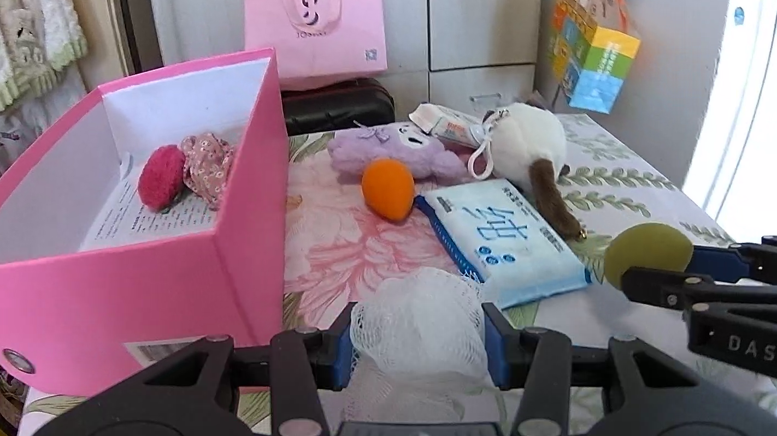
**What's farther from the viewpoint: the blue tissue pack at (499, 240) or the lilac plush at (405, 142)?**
The lilac plush.

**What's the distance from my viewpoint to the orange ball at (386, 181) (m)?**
Around 0.30 meters.

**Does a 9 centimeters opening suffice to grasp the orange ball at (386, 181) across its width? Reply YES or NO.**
YES.

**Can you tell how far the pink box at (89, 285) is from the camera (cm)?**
Around 12 centimeters.

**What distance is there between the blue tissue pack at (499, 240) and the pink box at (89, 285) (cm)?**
Around 23 centimeters.

